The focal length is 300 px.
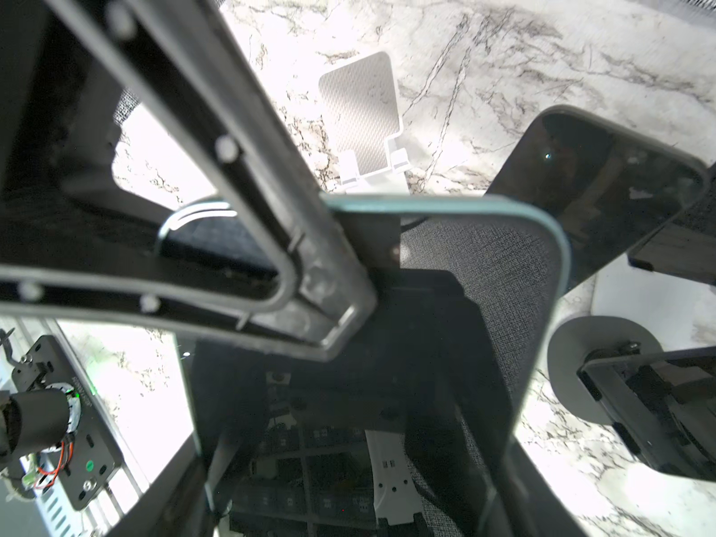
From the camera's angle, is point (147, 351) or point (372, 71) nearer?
point (372, 71)

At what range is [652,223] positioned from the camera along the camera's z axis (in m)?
0.16

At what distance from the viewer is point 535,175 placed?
17.1cm

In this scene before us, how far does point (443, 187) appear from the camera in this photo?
13.08 inches

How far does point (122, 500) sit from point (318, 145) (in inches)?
17.30

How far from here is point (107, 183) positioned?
58 mm

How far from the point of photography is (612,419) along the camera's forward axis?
231mm

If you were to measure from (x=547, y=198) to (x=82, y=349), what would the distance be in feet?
1.67

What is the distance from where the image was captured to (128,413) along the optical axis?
1.077 ft

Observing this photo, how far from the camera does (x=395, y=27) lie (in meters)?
0.38

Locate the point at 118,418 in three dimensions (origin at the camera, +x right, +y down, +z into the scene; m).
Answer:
(-0.283, 0.166, 0.329)

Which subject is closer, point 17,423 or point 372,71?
point 372,71

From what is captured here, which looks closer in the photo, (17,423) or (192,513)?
(192,513)

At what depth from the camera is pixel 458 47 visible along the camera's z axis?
361 mm

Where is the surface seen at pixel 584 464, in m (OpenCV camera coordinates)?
(0.180, 0.148, 0.274)

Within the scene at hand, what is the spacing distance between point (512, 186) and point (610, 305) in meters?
0.18

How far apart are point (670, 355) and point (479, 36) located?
0.34 metres

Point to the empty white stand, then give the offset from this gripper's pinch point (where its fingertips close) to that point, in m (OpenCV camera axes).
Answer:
[362, 121], offset (0.016, -0.168, 0.167)
